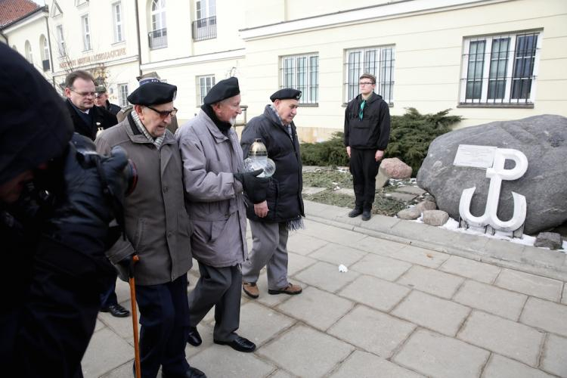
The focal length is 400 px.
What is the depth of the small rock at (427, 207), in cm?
619.9
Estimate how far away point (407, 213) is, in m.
6.070
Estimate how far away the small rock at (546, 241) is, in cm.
485.9
